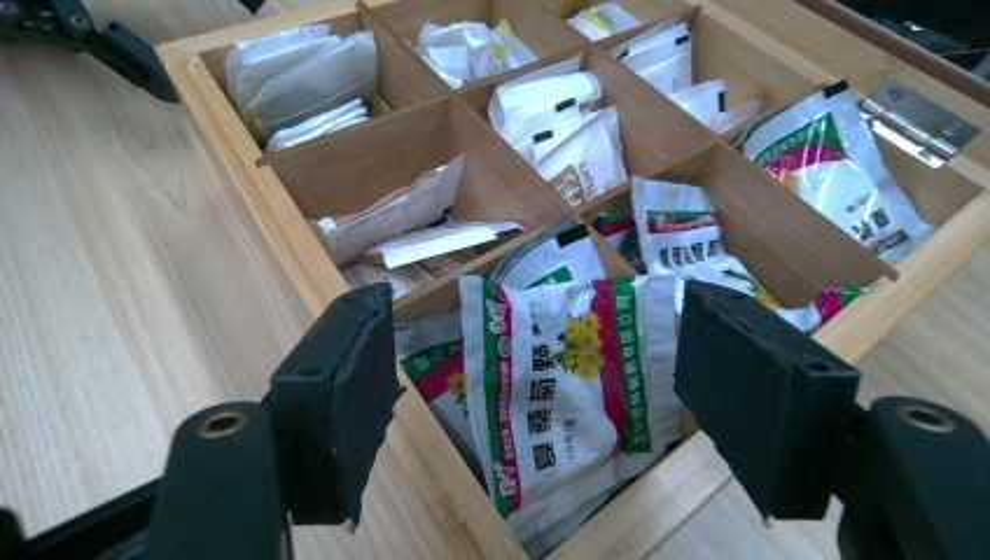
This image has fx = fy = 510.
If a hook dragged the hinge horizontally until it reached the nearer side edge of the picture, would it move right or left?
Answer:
Right
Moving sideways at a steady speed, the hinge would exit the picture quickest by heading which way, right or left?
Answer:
Right
